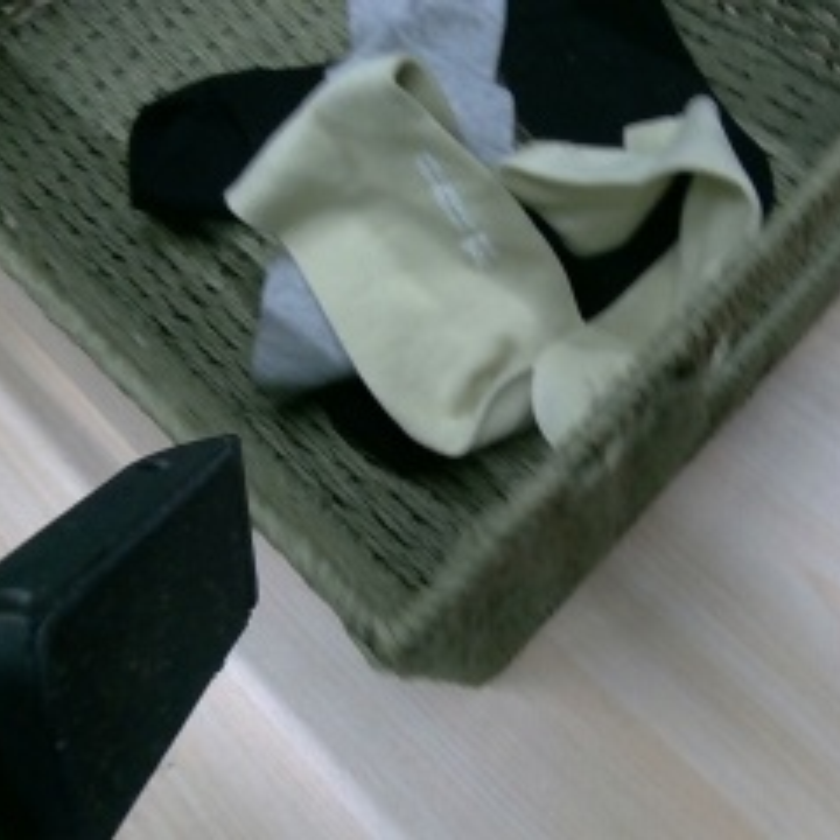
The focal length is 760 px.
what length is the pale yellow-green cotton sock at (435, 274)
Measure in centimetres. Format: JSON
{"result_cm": 12}
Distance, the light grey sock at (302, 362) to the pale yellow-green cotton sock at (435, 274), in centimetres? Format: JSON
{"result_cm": 5}
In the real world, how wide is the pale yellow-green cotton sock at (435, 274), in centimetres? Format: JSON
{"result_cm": 7}
